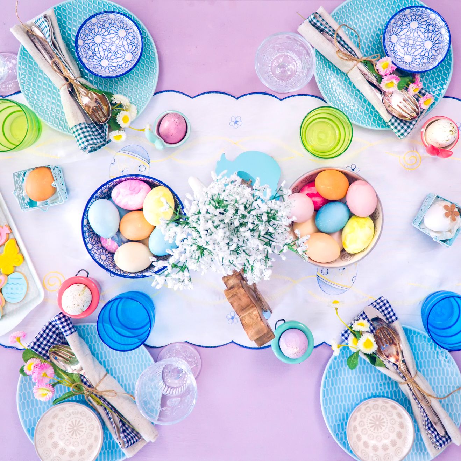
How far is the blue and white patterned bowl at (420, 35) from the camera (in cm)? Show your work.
Opposite edges: (382, 39), (450, 39)
Real span ≈ 17.7 cm
Span in pixels = 450 − 382 = 68 px
Focal length ≈ 380 px
Depth = focal length × real span / span in pixels = 380 × 17.7 / 68 = 98.9 cm
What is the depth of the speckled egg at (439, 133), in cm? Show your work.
Opposite edges: (424, 133), (458, 133)
Real span ≈ 8.5 cm
Span in pixels = 458 − 424 = 34 px
Depth = focal length × real span / span in pixels = 380 × 8.5 / 34 = 95.0 cm
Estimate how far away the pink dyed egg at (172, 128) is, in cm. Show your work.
Opposite edges: (172, 112), (172, 144)
Real span ≈ 8.4 cm
Span in pixels = 144 − 112 = 32 px
Depth = focal length × real span / span in pixels = 380 × 8.4 / 32 = 99.8 cm
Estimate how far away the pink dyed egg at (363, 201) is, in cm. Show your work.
Opposite edges: (361, 180), (361, 217)
Real span ≈ 8.6 cm
Span in pixels = 217 − 180 = 37 px
Depth = focal length × real span / span in pixels = 380 × 8.6 / 37 = 88.3 cm
